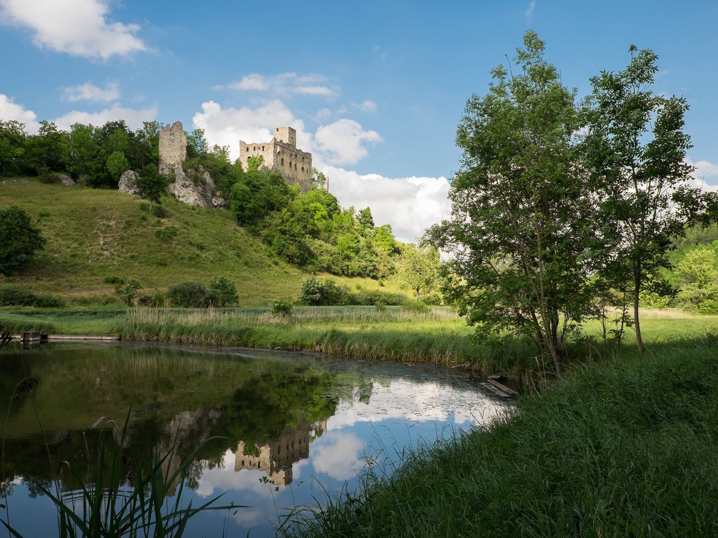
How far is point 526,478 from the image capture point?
396cm

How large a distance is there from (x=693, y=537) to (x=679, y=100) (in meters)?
7.61

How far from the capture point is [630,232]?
863cm

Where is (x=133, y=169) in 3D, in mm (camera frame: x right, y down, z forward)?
(-35251, -15555, 73219)

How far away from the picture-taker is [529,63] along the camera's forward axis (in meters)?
10.6

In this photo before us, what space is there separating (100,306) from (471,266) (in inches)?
1281

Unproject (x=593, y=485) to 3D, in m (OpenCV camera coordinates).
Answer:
(1.85, 1.72, 3.74)

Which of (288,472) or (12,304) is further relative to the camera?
(12,304)

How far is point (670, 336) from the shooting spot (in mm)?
13730

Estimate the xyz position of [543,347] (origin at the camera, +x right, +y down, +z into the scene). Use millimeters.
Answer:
(4206, 1807, 10784)

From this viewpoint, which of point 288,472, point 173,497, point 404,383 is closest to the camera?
point 173,497

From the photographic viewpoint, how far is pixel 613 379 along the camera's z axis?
22.0ft

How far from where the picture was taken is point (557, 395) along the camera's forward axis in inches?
273

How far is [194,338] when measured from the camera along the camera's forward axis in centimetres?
2139

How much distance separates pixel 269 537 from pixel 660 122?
8.64m

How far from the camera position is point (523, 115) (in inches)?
390

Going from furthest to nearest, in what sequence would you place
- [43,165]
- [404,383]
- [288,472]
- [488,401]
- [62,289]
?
[43,165] → [62,289] → [404,383] → [488,401] → [288,472]

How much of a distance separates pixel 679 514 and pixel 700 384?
10.7ft

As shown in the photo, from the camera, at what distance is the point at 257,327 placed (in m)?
21.1

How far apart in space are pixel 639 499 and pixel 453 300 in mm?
8080

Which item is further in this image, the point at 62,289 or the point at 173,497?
the point at 62,289

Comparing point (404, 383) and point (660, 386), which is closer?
point (660, 386)

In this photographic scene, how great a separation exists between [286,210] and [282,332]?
52.0 m
